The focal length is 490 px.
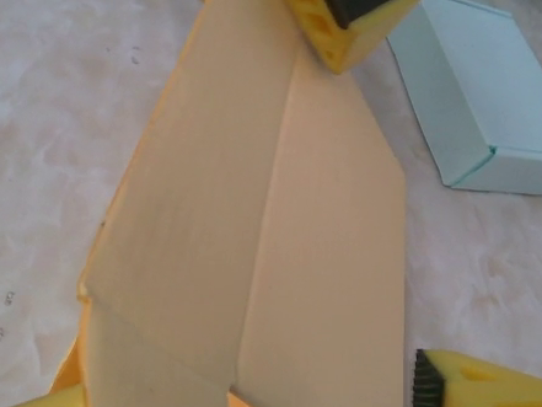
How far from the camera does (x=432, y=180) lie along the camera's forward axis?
0.30 meters

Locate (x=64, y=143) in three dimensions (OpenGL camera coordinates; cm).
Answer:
(-9.2, 2.7, -22.4)

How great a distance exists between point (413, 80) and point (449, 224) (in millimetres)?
109

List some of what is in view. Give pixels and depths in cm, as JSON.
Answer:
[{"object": "box", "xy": [251, 212], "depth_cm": 10.4}]

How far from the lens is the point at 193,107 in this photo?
0.09 meters

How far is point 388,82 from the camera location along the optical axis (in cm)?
33.7

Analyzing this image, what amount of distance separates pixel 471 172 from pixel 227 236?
0.764ft

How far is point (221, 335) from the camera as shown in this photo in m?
0.09

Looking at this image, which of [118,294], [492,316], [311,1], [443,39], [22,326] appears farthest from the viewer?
[443,39]

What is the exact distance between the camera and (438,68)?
1.021ft

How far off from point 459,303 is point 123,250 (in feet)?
0.76

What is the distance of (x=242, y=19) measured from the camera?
115mm

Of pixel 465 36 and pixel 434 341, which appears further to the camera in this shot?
pixel 465 36

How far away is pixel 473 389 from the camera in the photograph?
0.07 metres

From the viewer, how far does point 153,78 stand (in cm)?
26.1

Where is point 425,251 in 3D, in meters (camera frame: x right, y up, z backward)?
(0.088, -0.027, -0.270)

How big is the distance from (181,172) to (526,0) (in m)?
0.57

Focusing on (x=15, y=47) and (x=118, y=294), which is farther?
(x=15, y=47)
